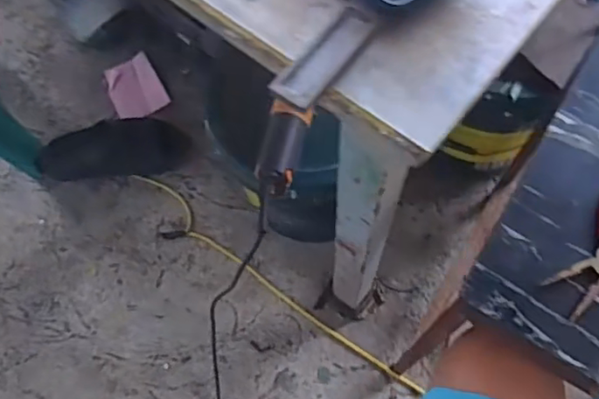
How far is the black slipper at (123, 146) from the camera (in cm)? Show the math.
Edge pixels: (38, 154), (193, 145)
Actual size parallel to the image plane: about 31.8 cm
Apparent size = sqrt((193 - 38)^2 + (154 - 145)^2) = 155 px
Focal length: about 590 px
Distance = focal length * actual size / apparent size = 590 * 31.8 / 155 = 121.0 cm
